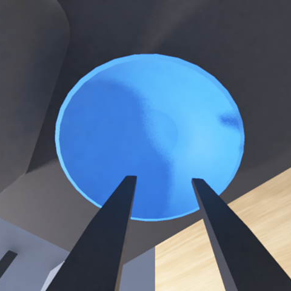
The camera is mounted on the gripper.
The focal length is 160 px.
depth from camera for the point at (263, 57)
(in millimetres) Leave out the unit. 139
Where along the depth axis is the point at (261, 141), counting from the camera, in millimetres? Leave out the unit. 176
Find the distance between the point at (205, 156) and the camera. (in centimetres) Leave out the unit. 16.4
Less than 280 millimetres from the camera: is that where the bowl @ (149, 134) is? Yes
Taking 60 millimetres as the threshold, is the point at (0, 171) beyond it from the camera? Yes
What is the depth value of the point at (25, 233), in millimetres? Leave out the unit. 1541
